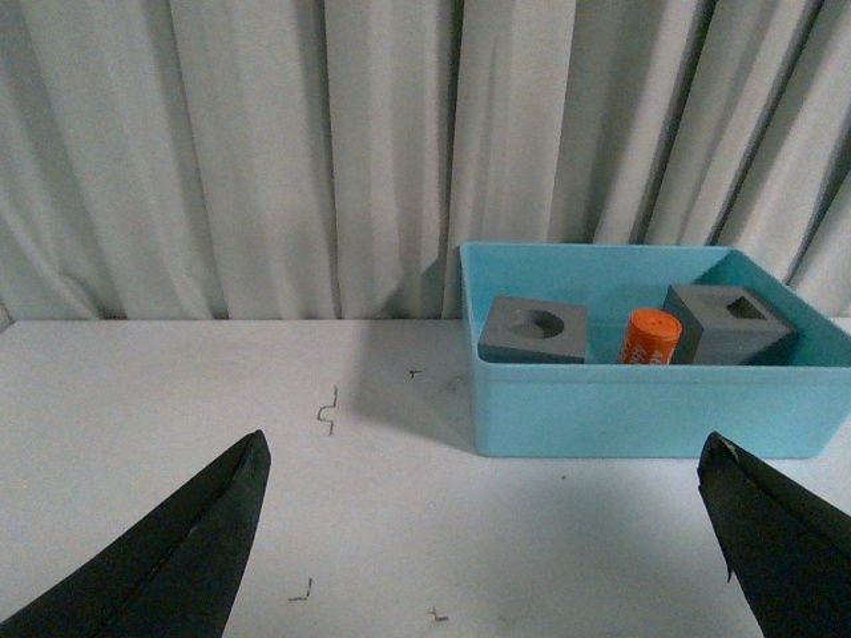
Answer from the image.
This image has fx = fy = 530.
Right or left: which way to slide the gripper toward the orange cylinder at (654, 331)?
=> right
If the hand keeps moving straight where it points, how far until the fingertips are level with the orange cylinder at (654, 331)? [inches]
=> 12.1
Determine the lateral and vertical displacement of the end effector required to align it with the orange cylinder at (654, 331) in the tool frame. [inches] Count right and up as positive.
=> +7.3, -6.2
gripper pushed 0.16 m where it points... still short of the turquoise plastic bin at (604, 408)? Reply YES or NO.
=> YES.
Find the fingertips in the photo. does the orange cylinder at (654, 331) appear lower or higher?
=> Higher.
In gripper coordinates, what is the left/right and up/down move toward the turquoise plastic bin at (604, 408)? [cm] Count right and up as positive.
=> +13.4, -19.7
